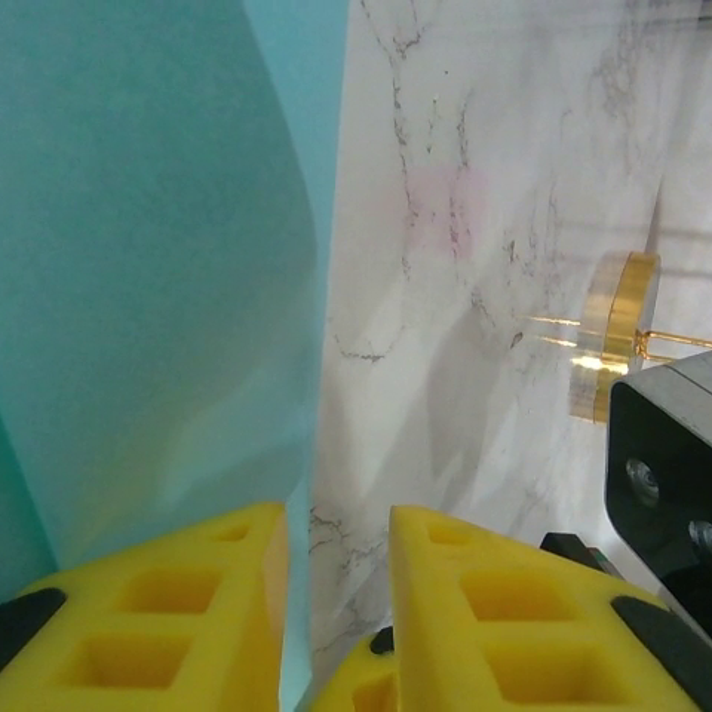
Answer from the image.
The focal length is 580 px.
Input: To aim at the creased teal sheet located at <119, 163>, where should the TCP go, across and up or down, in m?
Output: left 0.025, up 0.059
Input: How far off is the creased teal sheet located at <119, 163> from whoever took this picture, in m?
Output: 0.066
